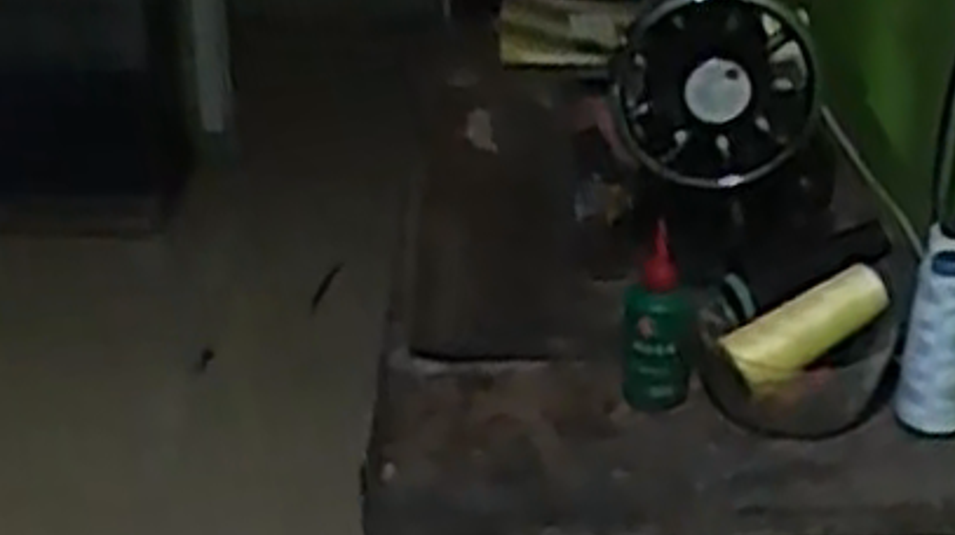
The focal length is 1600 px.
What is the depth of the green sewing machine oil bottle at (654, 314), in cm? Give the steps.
Opposite edges: (659, 219), (659, 411)
True span ≈ 12.1 cm
Span in pixels = 411 − 219 = 192 px
Distance from the camera = focal length × true span / span in pixels = 1600 × 12.1 / 192 = 100.8 cm
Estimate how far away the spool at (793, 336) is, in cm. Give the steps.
Opposite edges: (735, 368), (885, 287)
True span ≈ 10.6 cm
Span in pixels = √((885 − 735)² + (368 − 287)²) = 170 px
Distance from the camera = focal length × true span / span in pixels = 1600 × 10.6 / 170 = 99.8 cm
